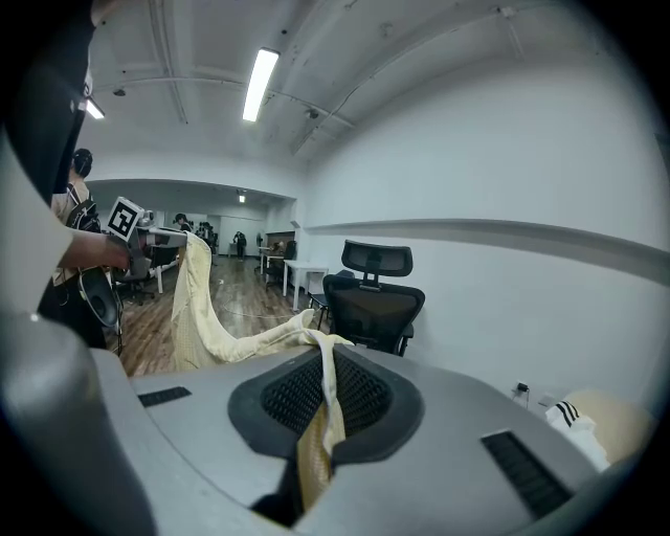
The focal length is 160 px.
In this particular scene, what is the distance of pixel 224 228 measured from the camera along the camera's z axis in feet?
15.430

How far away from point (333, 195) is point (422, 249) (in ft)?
5.589

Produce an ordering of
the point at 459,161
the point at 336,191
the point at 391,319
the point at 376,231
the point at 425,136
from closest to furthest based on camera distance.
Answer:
the point at 391,319 < the point at 459,161 < the point at 425,136 < the point at 376,231 < the point at 336,191

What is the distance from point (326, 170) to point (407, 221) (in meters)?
2.042

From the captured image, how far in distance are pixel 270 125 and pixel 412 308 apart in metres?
3.625

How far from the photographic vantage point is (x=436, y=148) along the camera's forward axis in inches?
41.08

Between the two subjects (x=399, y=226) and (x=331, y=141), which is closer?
(x=399, y=226)

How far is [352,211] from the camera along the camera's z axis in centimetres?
204.6

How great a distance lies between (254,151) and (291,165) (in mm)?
879

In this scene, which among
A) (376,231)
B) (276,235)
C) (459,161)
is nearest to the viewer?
(459,161)

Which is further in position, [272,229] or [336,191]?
[272,229]

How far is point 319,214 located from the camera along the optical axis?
284.4cm

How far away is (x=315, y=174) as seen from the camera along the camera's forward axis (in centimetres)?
305.2

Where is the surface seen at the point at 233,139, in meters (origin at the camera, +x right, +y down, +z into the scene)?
(-2.126, -2.710, 2.473)

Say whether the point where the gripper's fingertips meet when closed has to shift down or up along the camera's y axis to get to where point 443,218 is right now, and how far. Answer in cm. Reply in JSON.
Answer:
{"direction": "up", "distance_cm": 43.8}

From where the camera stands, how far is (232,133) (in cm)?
241.2

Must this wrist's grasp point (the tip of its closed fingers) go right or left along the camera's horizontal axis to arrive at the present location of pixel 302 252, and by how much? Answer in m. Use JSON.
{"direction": "left", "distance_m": 0.738}

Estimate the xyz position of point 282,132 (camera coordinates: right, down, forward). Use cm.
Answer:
(-104.7, -271.9, 252.9)

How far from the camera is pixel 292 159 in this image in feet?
10.402

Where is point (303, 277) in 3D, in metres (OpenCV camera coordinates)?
(-0.738, 0.255, 3.696)

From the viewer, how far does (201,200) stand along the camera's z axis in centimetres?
415.8

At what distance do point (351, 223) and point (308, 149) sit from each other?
215.5 centimetres

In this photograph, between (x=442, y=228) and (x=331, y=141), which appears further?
(x=331, y=141)

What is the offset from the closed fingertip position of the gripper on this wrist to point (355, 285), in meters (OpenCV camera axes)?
(0.110, 0.035, 0.653)

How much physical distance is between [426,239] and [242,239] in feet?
18.154

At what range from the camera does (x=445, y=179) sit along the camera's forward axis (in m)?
1.024

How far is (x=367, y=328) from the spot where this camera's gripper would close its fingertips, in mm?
851
